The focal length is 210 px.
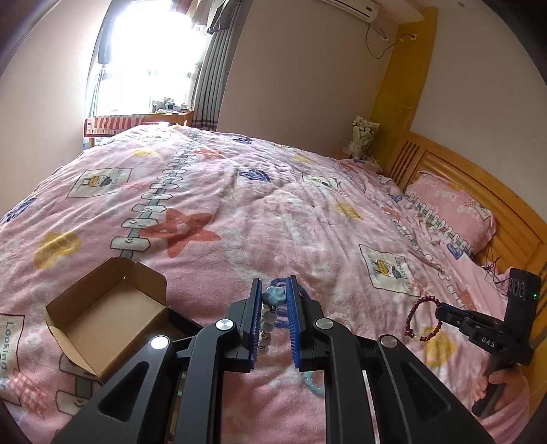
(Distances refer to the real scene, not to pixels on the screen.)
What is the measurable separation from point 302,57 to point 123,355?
86.82 inches

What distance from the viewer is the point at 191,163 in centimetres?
70.3

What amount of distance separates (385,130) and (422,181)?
824 millimetres

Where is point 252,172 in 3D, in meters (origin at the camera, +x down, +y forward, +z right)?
(-0.250, 0.809, -0.076)

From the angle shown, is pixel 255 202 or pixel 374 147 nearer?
pixel 255 202

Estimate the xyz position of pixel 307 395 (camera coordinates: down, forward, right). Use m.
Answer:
(0.220, 0.224, 0.049)

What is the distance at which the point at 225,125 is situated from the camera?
1732 millimetres

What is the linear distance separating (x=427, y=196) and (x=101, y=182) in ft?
5.31

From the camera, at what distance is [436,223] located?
38.08 inches

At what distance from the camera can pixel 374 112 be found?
1.76 metres

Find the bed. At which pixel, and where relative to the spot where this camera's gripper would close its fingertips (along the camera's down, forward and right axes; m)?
(274, 211), offset (-0.100, 0.461, 0.006)

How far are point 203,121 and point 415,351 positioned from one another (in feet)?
8.52

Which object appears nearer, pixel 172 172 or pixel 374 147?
pixel 172 172

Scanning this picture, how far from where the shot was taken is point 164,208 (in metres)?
0.45

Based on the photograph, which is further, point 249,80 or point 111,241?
point 249,80

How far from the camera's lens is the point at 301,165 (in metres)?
1.08

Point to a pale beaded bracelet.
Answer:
[268, 319]

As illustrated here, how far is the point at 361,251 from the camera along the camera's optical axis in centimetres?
55.0

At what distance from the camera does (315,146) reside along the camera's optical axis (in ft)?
6.36
